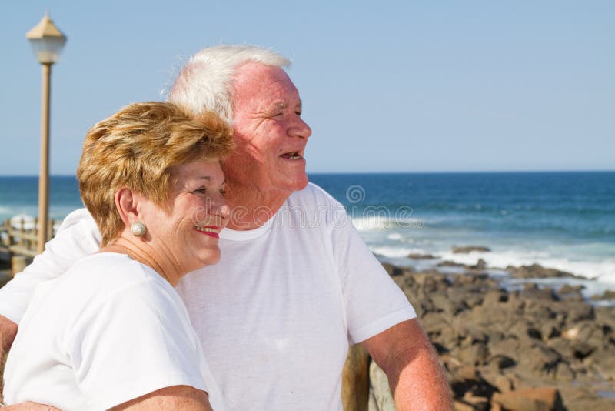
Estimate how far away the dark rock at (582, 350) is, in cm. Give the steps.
Edge pixels: (571, 349), (596, 349)
Actual size ≈ 35.1 cm
Size in pixels = 596 − 571 = 25 px
Focal length ≈ 700 px
Distance = focal length × actual size / size in pixels = 700 × 35.1 / 25 = 982.8 cm
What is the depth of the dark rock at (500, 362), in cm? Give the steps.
Edge pixels: (489, 359), (515, 365)
Actual size ≈ 35.0 cm
Size in pixels = √((515 − 489)² + (365 − 359)²) = 27 px
Distance = focal length × actual size / size in pixels = 700 × 35.0 / 27 = 907.4 cm
